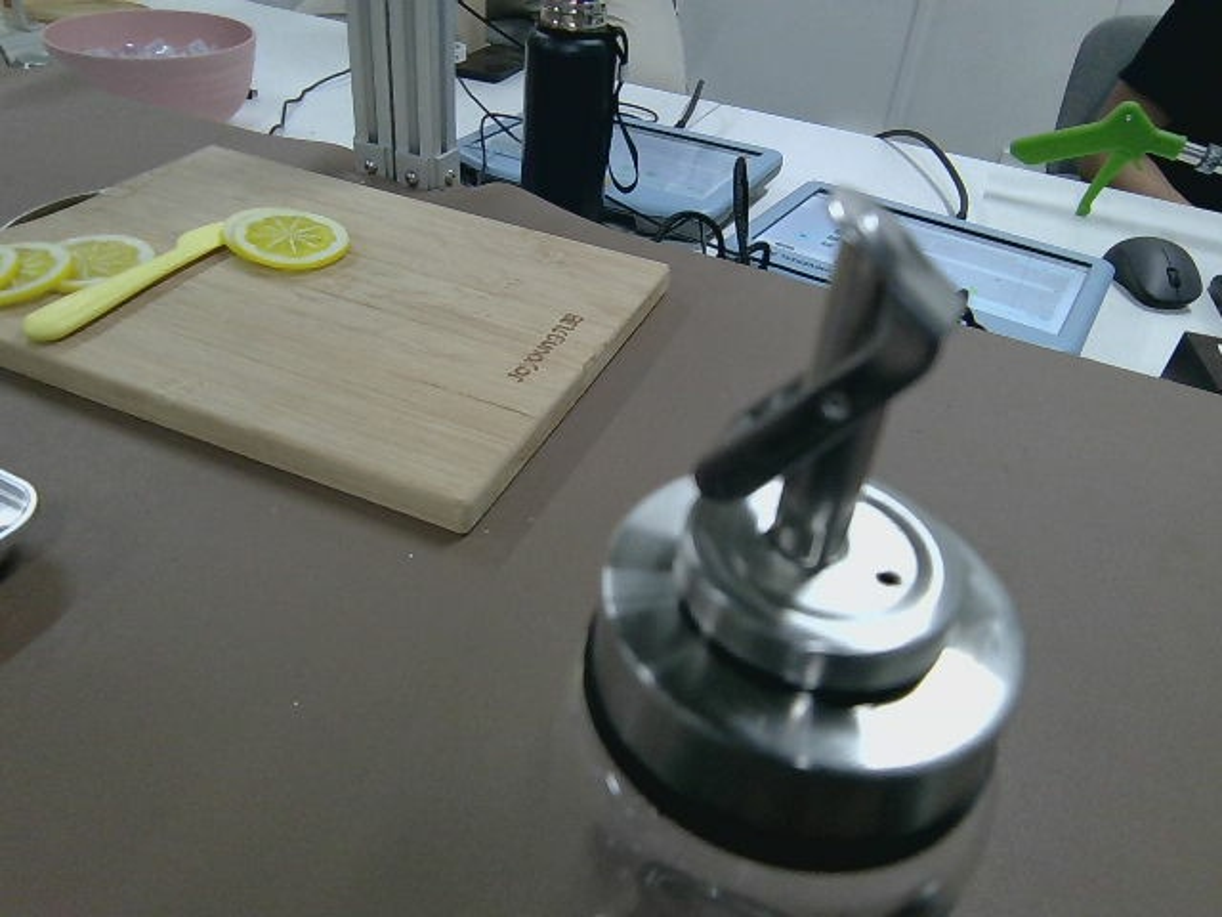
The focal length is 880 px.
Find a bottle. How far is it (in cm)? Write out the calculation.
Pixel: (569, 46)
Edges: (526, 102), (614, 111)
Span in the image = sqrt((614 - 526)^2 + (111 - 102)^2) = 88 px
True span ≈ 6.8 cm
Depth = focal length * true span / span in the image = 880 * 6.8 / 88 = 68.0 cm
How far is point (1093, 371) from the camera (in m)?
0.492
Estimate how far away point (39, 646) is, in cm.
28.4
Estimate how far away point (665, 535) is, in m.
0.200
